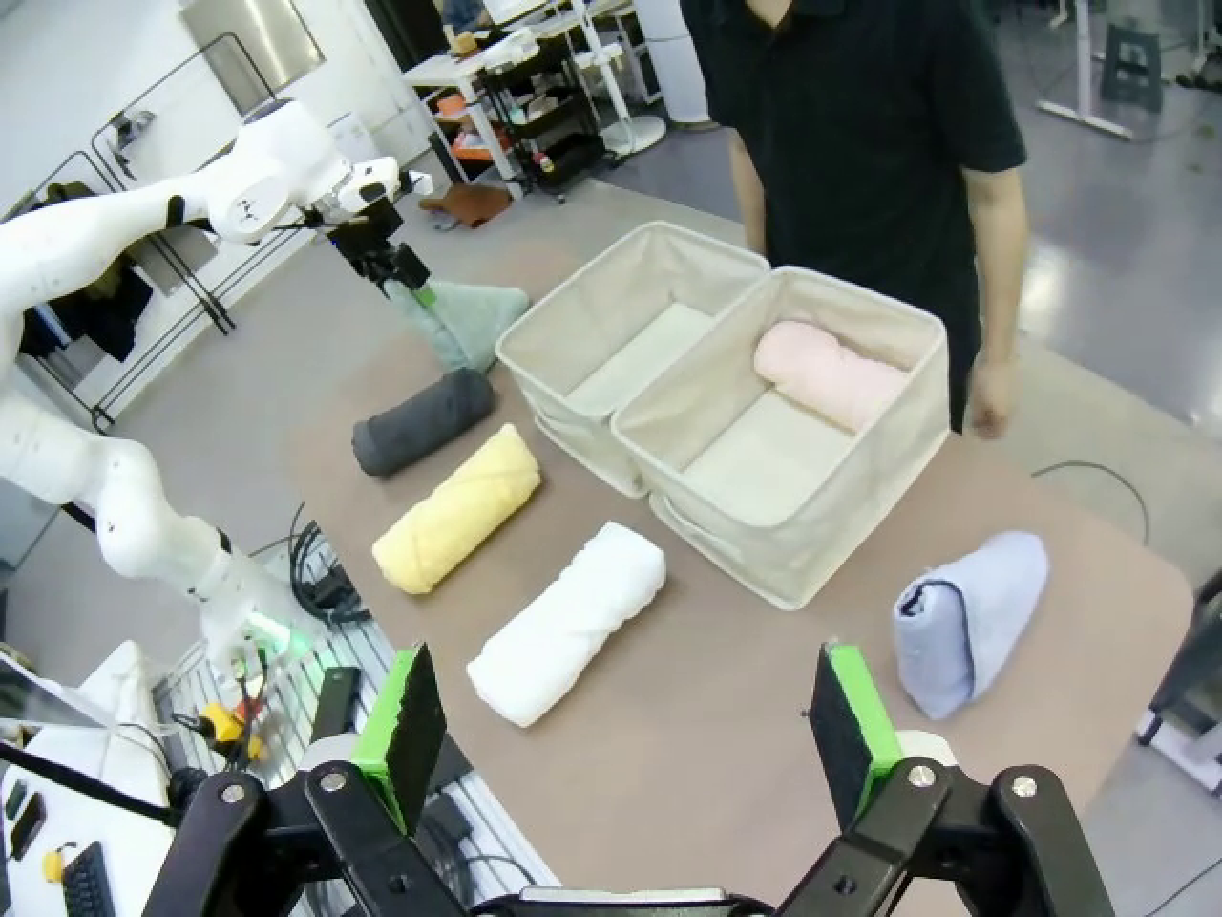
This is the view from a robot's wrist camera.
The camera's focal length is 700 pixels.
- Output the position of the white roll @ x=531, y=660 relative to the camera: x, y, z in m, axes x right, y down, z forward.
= (-0.073, 0.167, 0.618)
